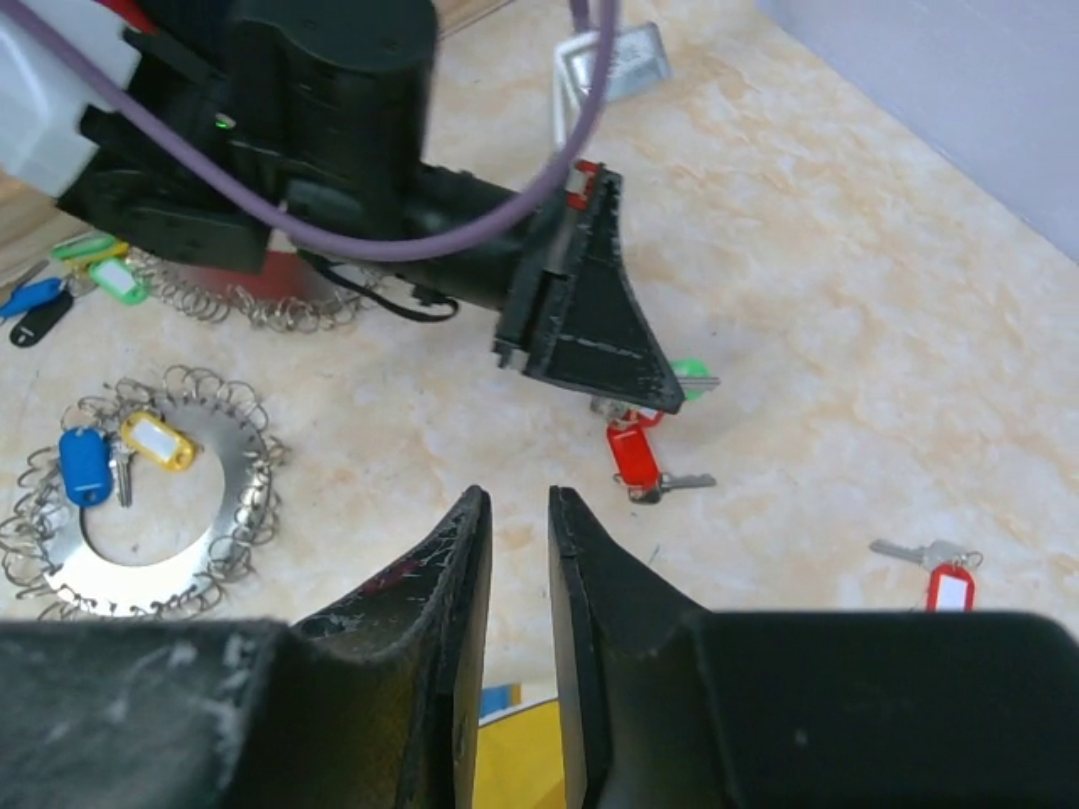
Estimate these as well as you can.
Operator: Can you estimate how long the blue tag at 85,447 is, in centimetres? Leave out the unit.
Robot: 4.9
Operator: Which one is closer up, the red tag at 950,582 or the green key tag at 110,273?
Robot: red tag
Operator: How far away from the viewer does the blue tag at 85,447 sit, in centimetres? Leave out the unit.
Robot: 39.6
